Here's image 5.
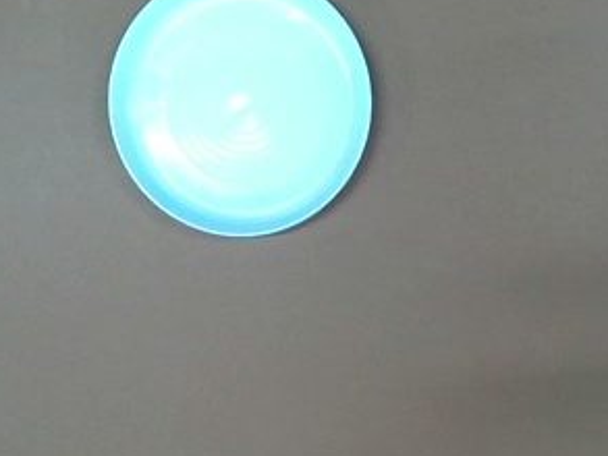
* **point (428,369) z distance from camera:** 59.1 cm
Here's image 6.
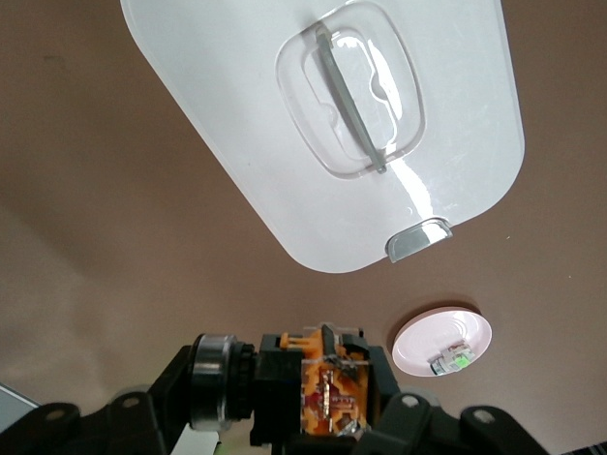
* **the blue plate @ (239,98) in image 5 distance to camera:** 59.1 cm
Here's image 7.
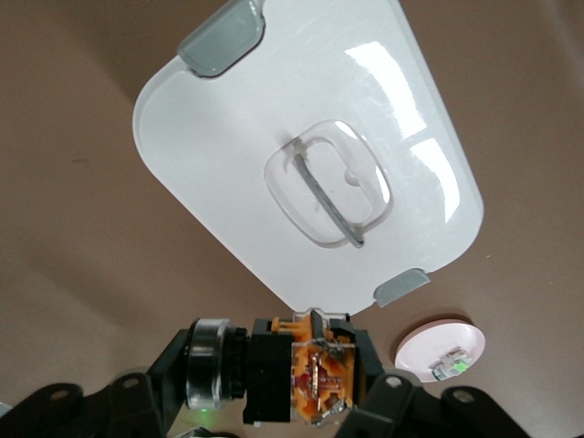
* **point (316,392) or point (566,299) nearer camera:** point (316,392)
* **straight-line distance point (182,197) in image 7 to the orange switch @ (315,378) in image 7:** 23.1 cm
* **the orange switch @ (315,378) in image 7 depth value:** 13.2 cm
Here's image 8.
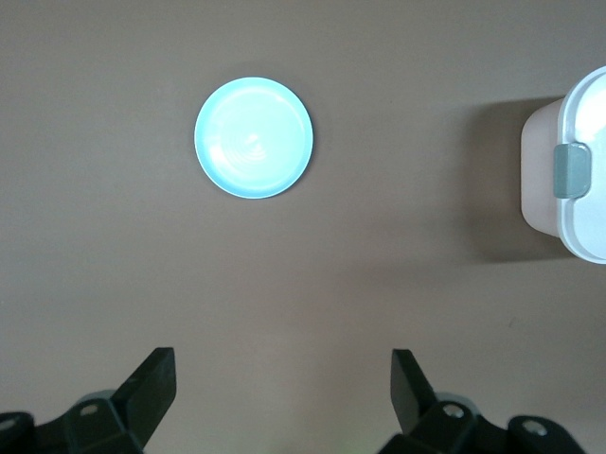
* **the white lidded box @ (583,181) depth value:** 43.2 cm
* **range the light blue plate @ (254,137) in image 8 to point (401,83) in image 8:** 24.5 cm
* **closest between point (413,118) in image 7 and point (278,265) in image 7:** point (413,118) in image 7
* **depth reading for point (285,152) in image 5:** 58.9 cm
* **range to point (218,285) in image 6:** 58.3 cm
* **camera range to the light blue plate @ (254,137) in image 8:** 58.3 cm
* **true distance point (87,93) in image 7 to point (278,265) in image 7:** 29.6 cm
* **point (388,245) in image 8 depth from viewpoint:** 60.7 cm
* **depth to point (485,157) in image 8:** 58.4 cm
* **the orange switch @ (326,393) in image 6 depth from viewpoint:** 13.1 cm
